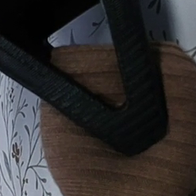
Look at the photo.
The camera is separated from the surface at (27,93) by 19.8 cm.
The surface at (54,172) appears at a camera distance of 8.7 cm.
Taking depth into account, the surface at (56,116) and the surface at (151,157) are 3.2 cm apart.
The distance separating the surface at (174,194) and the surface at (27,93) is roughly 14.5 cm.
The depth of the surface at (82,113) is 7.8 cm.
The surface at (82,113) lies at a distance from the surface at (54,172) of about 2.4 cm.
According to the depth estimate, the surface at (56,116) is 8.7 cm from the camera.
